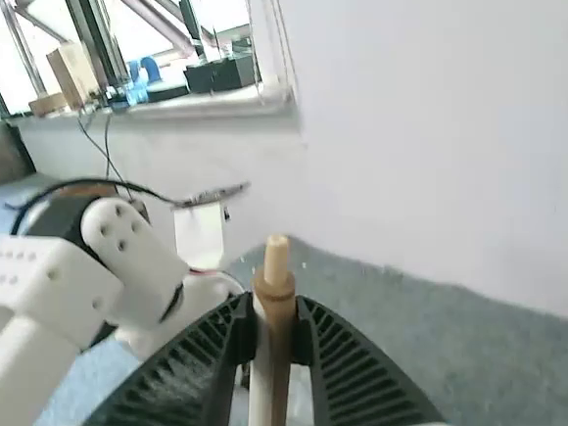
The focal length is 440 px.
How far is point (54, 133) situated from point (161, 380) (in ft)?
5.89

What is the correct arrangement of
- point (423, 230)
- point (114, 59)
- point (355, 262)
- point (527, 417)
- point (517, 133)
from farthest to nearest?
point (114, 59)
point (355, 262)
point (423, 230)
point (517, 133)
point (527, 417)

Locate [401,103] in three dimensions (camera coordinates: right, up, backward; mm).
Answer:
(139, 130, -520)

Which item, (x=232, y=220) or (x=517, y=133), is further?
(x=232, y=220)

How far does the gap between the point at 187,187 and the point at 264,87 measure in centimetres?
43.3

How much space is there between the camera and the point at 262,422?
0.428 ft

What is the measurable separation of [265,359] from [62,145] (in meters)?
1.75

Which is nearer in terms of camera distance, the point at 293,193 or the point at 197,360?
the point at 197,360

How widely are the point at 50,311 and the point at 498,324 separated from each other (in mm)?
464

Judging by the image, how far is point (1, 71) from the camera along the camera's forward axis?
2083 millimetres

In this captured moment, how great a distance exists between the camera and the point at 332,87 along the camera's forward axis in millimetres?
588

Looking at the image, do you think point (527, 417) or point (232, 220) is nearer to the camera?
point (527, 417)

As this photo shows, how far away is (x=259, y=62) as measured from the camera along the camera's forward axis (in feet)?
2.19

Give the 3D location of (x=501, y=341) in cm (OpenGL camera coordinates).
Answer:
(23.3, -13.8, -46.4)

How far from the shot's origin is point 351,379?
9.1 centimetres

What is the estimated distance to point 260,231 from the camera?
868mm

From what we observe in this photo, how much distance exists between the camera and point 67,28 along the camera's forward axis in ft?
5.49

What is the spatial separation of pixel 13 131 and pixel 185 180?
152.6 cm

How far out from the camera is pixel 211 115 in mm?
777

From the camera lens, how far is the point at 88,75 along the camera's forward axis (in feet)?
4.63

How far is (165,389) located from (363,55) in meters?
0.51

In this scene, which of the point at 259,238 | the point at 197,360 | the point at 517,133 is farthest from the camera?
the point at 259,238

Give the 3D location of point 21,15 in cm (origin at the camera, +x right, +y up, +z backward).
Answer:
(-114.3, 86.1, -197.5)
